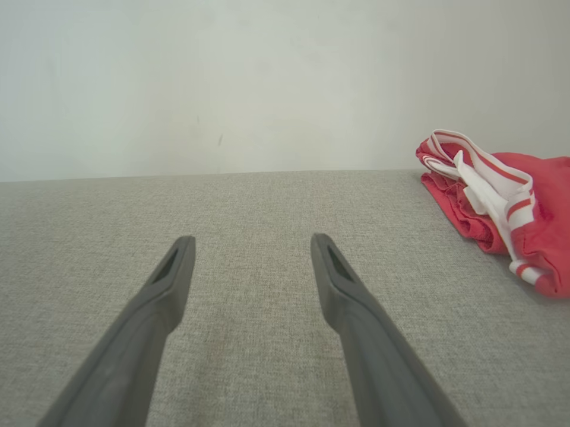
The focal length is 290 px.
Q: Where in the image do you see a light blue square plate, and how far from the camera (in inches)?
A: Not found
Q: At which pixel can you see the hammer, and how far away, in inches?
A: Not in view
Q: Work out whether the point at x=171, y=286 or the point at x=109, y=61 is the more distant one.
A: point at x=109, y=61
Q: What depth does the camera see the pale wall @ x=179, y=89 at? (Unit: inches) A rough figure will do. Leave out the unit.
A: 18
